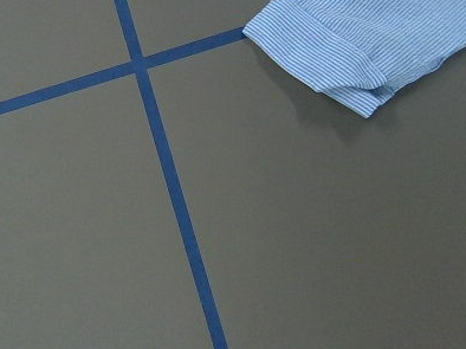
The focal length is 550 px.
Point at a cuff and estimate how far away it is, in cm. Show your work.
Position in the image: (336, 68)
Edge pixels: (260, 13), (381, 103)
Span in the image = √((381 - 260)² + (103 - 13)²) = 151 px
Actual span ≈ 11.1 cm
Depth = focal length × actual span / span in the image = 550 × 11.1 / 151 = 40.4 cm
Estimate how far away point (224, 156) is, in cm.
41.8
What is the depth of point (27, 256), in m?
0.427
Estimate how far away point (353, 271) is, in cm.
40.0
